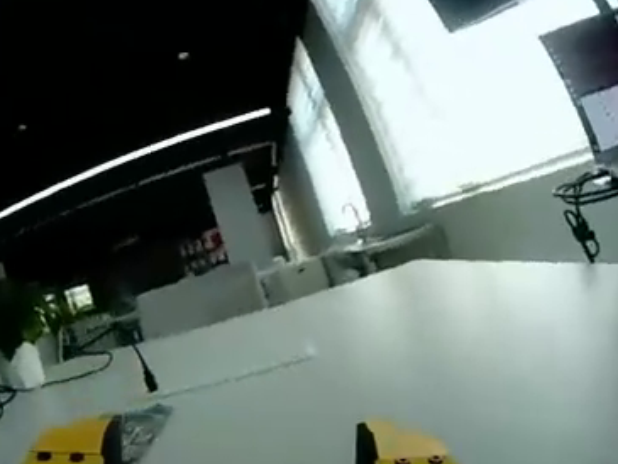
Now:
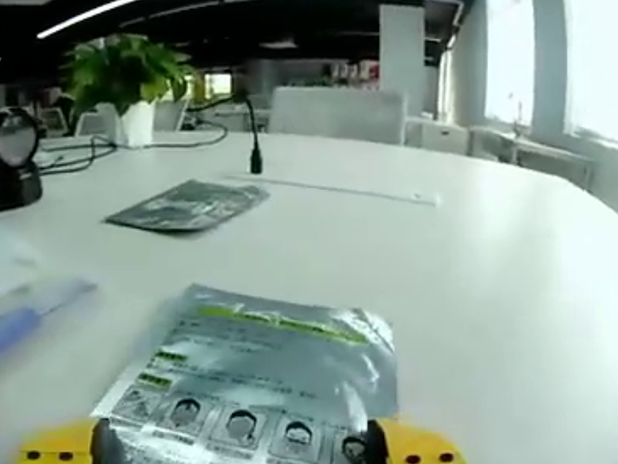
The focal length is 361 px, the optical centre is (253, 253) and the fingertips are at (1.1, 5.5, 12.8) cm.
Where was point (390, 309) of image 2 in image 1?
[300, 459]
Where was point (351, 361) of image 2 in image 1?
out of view
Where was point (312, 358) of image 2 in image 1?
out of view
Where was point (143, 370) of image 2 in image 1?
out of view
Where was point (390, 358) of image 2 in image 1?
out of view
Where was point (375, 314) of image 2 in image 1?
out of view
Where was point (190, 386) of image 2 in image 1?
out of view
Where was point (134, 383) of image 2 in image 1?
out of view
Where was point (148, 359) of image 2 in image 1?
out of view
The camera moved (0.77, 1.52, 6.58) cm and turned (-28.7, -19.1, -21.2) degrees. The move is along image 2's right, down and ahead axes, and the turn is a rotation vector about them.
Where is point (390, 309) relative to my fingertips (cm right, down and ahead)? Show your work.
Same point in image 1: (300, 459)
Lens distortion: too large to triangulate
Depth ≈ 20.4 cm
Right of the camera ≈ 8.2 cm
Down from the camera ≈ 3.4 cm
Offset = (right, down, depth) − fingertips = (8.2, 3.4, 20.4) − (1.1, 5.5, 12.8) = (7.1, -2.1, 7.6) cm
Is that point where the fingertips would close? no
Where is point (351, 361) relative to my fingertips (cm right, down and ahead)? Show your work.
Same point in image 1: out of view, so can't triangulate
Depth ≈ 15.4 cm
Right of the camera ≈ 4.4 cm
Down from the camera ≈ 4.9 cm
Offset = (right, down, depth) − fingertips = (4.4, 4.9, 15.4) − (1.1, 5.5, 12.8) = (3.3, -0.6, 2.6) cm
Is that point where the fingertips would close? no
